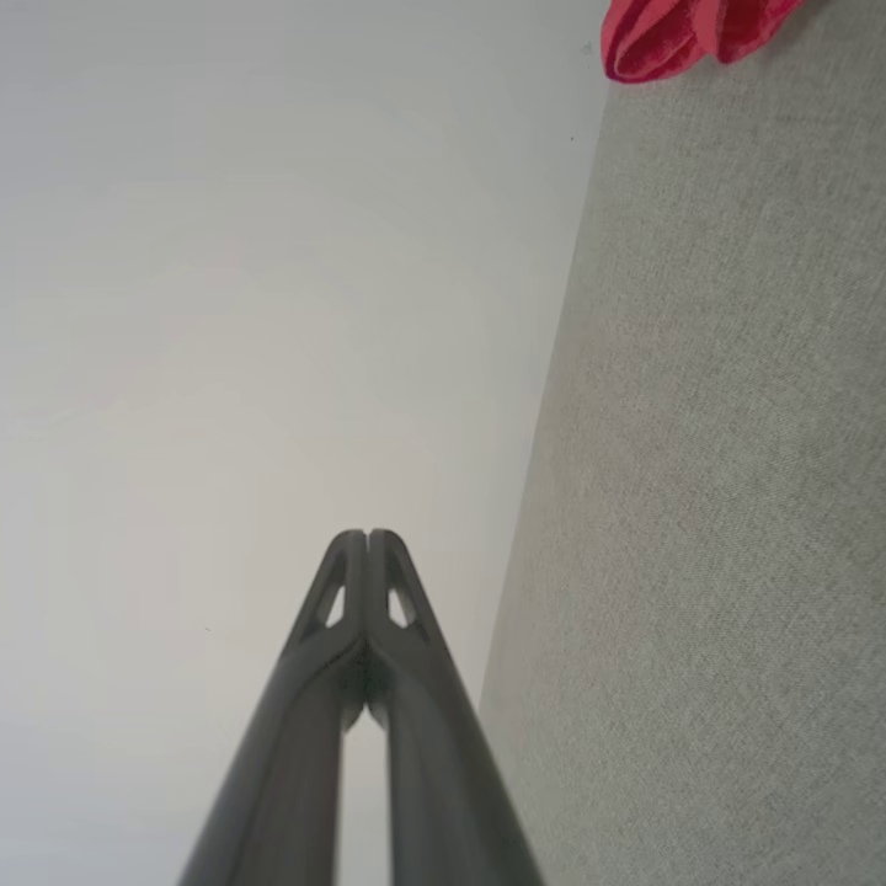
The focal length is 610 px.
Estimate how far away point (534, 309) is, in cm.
59.8
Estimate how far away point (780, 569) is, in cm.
17.2
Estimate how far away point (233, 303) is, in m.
0.591
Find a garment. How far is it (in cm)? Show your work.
Pixel: (661, 32)
Endpoints: (601, 41), (766, 41)
Apparent size = 766 - 601 = 165 px
True size: about 5.3 cm
Distance from the camera = focal length * true size / apparent size = 610 * 5.3 / 165 = 19.6 cm
